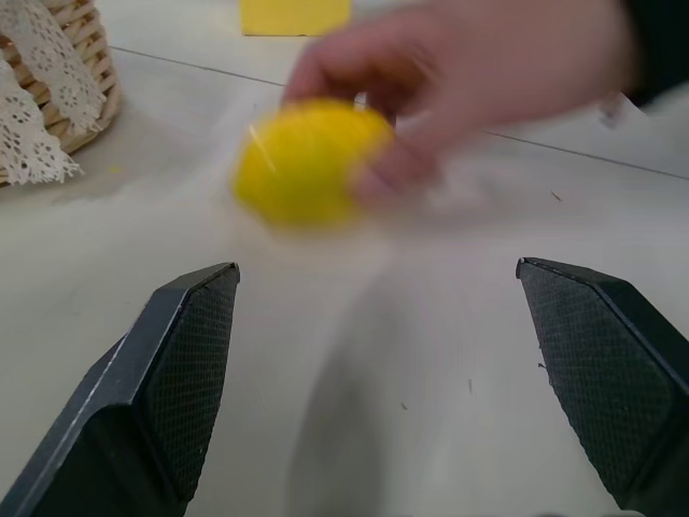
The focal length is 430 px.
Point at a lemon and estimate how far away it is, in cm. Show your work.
Pixel: (299, 161)
Opposite edges: (291, 224), (331, 100)
Span in pixels = sqrt((331 - 291)^2 + (224 - 100)^2) = 130 px
Actual span ≈ 5.0 cm
Depth = focal length * actual span / span in pixels = 430 * 5.0 / 130 = 16.5 cm
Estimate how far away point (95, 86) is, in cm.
21.7
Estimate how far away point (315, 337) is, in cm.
14.7
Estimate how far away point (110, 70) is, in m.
0.232
